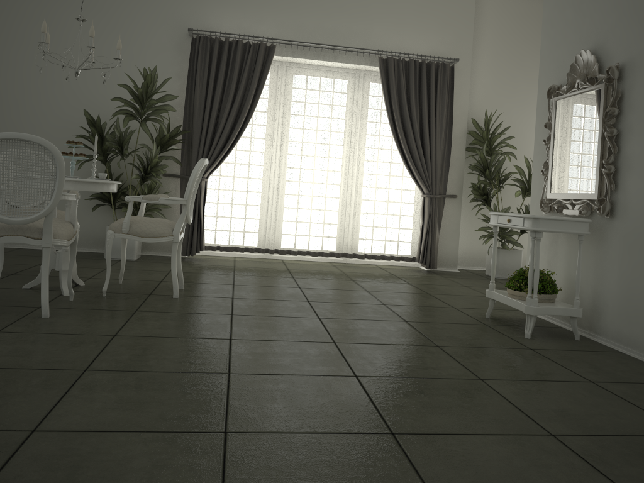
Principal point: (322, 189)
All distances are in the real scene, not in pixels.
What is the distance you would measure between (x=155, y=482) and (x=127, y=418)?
46cm

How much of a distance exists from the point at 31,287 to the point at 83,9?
3.72 metres

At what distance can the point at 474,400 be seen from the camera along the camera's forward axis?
2376mm

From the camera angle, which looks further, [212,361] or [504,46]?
[504,46]

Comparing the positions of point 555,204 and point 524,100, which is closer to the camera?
point 555,204

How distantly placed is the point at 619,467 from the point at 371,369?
1.15m

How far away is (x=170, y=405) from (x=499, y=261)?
5.33m

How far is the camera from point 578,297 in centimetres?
366

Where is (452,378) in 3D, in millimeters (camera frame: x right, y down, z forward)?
(623, 906, 2650)

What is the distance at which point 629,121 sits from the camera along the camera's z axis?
3.55 metres

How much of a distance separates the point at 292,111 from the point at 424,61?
1.72m

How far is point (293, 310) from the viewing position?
13.0ft

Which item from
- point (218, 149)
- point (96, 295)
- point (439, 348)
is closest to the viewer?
point (439, 348)

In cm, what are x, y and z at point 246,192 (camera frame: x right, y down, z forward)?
(-90, 4, 662)

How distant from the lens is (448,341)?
3.39 m

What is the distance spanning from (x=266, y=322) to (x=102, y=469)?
198 cm

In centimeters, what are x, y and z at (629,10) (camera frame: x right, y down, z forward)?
(201, -117, 362)

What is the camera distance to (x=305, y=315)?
3830mm

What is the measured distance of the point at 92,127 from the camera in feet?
19.2

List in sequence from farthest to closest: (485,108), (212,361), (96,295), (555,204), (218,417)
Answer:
(485,108) > (555,204) > (96,295) > (212,361) > (218,417)

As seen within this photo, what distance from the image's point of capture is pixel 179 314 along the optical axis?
11.7 ft

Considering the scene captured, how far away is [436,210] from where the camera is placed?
22.3 feet

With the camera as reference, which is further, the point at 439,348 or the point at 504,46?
the point at 504,46
